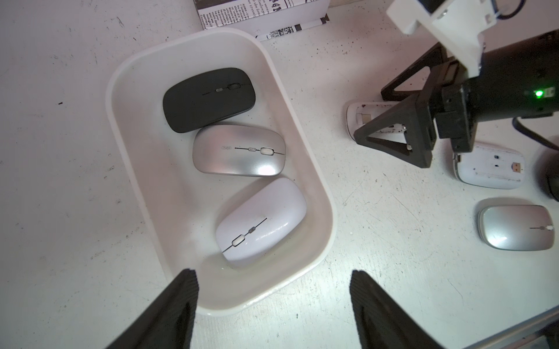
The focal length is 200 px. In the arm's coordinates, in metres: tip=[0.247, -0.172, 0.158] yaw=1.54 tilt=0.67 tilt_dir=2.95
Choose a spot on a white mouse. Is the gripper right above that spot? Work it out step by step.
White mouse: pixel (261, 222)
Spot straight below the gripper: (266, 242)
Error right in the image ≈ -0.007 m
Error up in the image ≈ 0.021 m
Image right, in the arm's axes = (cos(yaw), sin(yaw)) = (cos(1.54), sin(1.54)) = (0.031, 1.000)
Image up, in the arm's axes = (-sin(yaw), cos(yaw)) = (-1.000, 0.031)
Move = error right × image right + error up × image up = -0.007 × (0.031, 1.000) + 0.021 × (-1.000, 0.031) = (-0.021, -0.006) m
Target = tip + move = (0.247, -0.172) + (-0.021, -0.006) = (0.226, -0.178) m
Length of the move = √((-0.021)² + (-0.006)²) = 0.022 m
Lined up (within 0.02 m)? 0.022 ≥ 0.02, so no
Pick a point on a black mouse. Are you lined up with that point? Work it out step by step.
Black mouse: pixel (216, 95)
Spot straight below the gripper: (266, 242)
Error right in the image ≈ -0.062 m
Error up in the image ≈ 0.162 m
Image right, in the arm's axes = (cos(yaw), sin(yaw)) = (cos(1.54), sin(1.54)) = (0.031, 1.000)
Image up, in the arm's axes = (-sin(yaw), cos(yaw)) = (-1.000, 0.031)
Move = error right × image right + error up × image up = -0.062 × (0.031, 1.000) + 0.162 × (-1.000, 0.031) = (-0.164, -0.057) m
Target = tip + move = (0.247, -0.172) + (-0.164, -0.057) = (0.083, -0.229) m
Length of the move = √((-0.164)² + (-0.057)²) = 0.174 m
Lined up (within 0.02 m)? 0.174 ≥ 0.02, so no
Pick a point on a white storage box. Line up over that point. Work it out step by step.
White storage box: pixel (187, 199)
Spot straight below the gripper: (266, 242)
Error right in the image ≈ -0.095 m
Error up in the image ≈ 0.046 m
Image right, in the arm's axes = (cos(yaw), sin(yaw)) = (cos(1.54), sin(1.54)) = (0.031, 1.000)
Image up, in the arm's axes = (-sin(yaw), cos(yaw)) = (-1.000, 0.031)
Move = error right × image right + error up × image up = -0.095 × (0.031, 1.000) + 0.046 × (-1.000, 0.031) = (-0.049, -0.094) m
Target = tip + move = (0.247, -0.172) + (-0.049, -0.094) = (0.198, -0.266) m
Length of the move = √((-0.049)² + (-0.094)²) = 0.106 m
Lined up before the move (within 0.02 m)? 0.106 ≥ 0.02, so no
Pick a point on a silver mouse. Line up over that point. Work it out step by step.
Silver mouse: pixel (233, 149)
Spot straight below the gripper: (266, 242)
Error right in the image ≈ -0.039 m
Error up in the image ≈ 0.098 m
Image right, in the arm's axes = (cos(yaw), sin(yaw)) = (cos(1.54), sin(1.54)) = (0.031, 1.000)
Image up, in the arm's axes = (-sin(yaw), cos(yaw)) = (-1.000, 0.031)
Move = error right × image right + error up × image up = -0.039 × (0.031, 1.000) + 0.098 × (-1.000, 0.031) = (-0.099, -0.036) m
Target = tip + move = (0.247, -0.172) + (-0.099, -0.036) = (0.148, -0.208) m
Length of the move = √((-0.099)² + (-0.036)²) = 0.105 m
Lined up before the move (within 0.02 m)? 0.105 ≥ 0.02, so no
